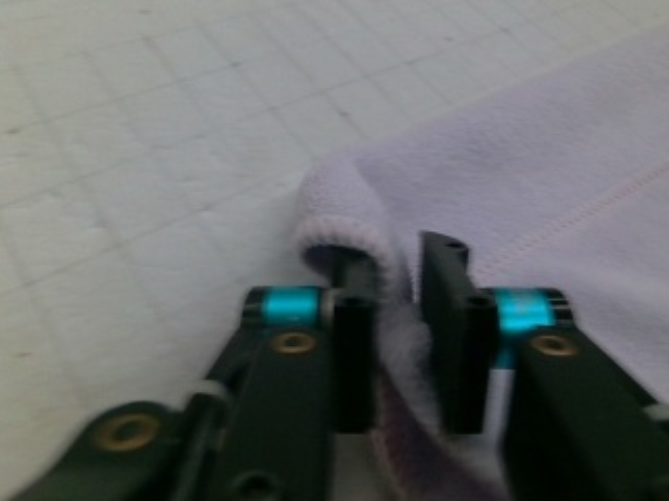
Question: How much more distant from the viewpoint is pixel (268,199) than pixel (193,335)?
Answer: approx. 0.9 in

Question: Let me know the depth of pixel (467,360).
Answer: approx. 3.0 in

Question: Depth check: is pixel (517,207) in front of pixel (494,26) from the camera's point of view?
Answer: yes

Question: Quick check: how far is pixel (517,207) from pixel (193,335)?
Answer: approx. 3.7 in

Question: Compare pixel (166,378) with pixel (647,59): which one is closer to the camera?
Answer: pixel (166,378)

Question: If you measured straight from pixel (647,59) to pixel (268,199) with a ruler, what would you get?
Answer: approx. 7.1 in

